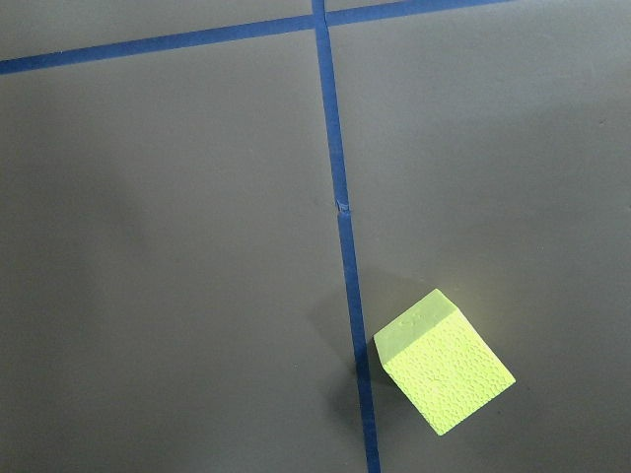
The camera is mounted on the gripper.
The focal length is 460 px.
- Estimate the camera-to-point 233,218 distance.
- 33.7 cm
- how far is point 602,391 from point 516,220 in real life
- 14.7 cm
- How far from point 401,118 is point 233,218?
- 14.1 cm
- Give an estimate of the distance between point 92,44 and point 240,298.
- 21.1 cm
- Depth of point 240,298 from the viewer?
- 34.3 cm
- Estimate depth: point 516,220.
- 33.2 cm
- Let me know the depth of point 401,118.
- 32.7 cm
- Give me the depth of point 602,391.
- 34.3 cm
